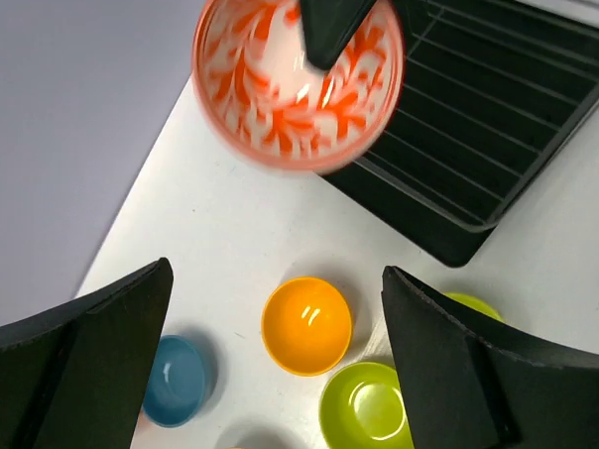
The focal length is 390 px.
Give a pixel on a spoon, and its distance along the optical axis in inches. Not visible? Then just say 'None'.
None
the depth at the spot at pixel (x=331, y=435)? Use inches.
16.7
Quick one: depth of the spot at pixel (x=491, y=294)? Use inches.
17.1
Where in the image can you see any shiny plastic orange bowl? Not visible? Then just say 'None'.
(x=305, y=324)
